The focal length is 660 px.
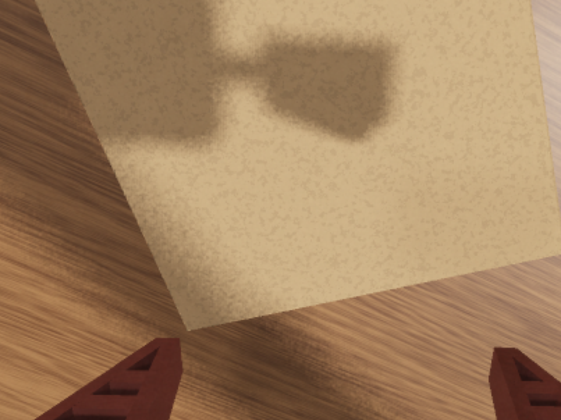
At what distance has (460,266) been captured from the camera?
221mm

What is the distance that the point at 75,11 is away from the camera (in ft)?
0.637

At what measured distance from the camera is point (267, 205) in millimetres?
218

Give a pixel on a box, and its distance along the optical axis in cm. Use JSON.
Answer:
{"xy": [313, 75], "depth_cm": 19.4}

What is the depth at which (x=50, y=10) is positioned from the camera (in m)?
0.195

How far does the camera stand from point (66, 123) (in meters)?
0.234

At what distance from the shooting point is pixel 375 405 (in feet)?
0.927

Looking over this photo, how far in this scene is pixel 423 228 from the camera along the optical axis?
8.48 inches

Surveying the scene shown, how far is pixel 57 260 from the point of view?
0.263 meters
